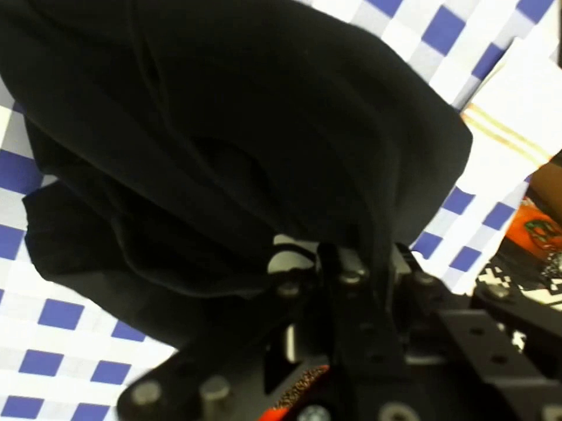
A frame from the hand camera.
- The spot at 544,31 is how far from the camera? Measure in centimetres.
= 52.5
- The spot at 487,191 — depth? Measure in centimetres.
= 60.1
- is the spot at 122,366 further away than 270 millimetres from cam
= yes
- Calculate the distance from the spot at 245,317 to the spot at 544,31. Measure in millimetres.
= 585
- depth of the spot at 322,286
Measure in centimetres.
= 12.7
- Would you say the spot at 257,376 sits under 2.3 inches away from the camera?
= no
